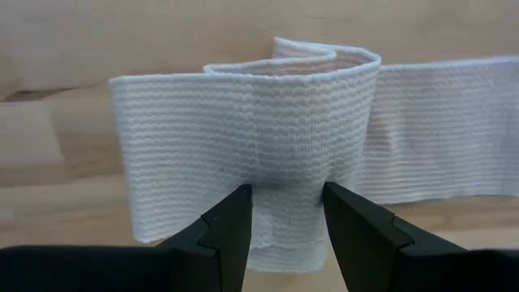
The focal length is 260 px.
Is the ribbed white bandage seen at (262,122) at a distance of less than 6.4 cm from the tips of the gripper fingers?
Yes.
